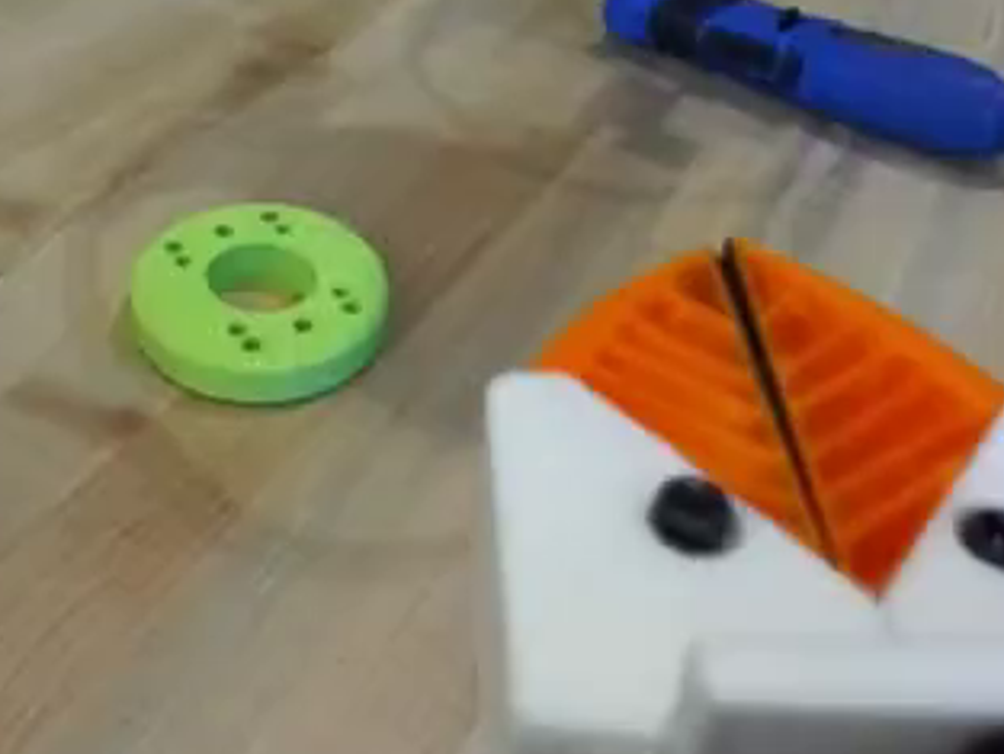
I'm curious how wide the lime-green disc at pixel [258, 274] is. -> 3.3 inches
